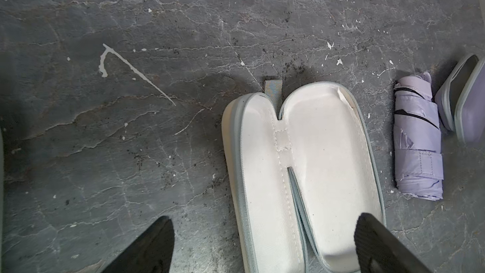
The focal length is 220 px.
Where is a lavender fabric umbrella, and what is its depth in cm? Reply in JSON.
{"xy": [417, 130], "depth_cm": 29.9}
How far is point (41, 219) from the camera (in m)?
0.147
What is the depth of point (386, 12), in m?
0.366
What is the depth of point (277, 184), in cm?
22.8
